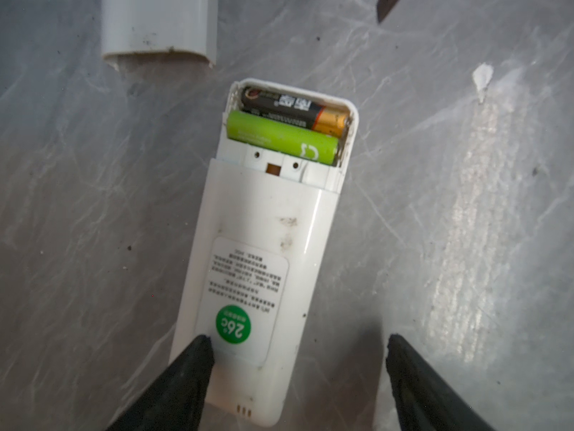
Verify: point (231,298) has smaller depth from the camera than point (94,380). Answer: yes
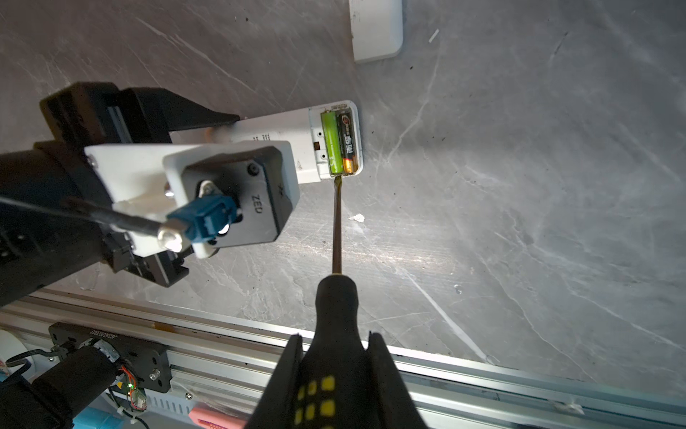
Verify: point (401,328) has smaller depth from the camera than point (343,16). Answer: no
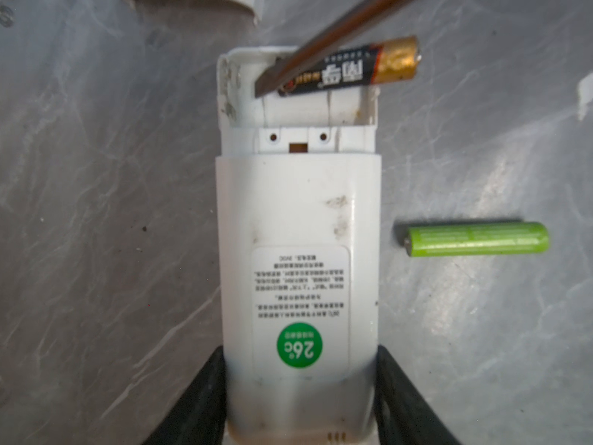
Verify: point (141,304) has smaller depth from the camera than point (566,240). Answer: no
